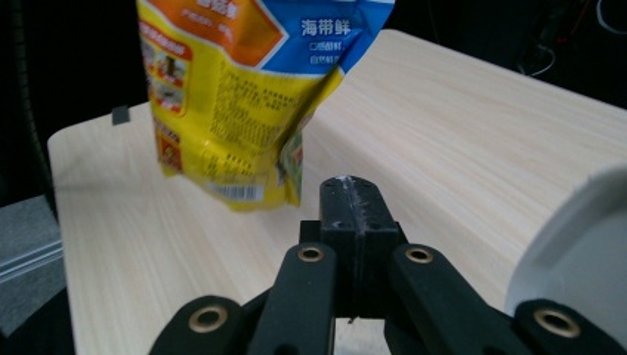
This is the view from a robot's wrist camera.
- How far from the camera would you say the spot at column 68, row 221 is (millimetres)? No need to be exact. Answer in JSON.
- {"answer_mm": 298}
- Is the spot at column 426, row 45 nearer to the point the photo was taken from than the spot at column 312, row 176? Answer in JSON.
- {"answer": false}
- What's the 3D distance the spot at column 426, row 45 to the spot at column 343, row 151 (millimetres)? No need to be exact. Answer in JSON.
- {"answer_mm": 342}
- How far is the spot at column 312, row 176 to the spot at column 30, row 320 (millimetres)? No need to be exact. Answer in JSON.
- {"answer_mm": 312}
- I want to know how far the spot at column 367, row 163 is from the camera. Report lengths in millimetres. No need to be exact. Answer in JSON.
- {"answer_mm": 342}
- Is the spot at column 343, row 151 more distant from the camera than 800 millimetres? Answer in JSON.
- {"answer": false}
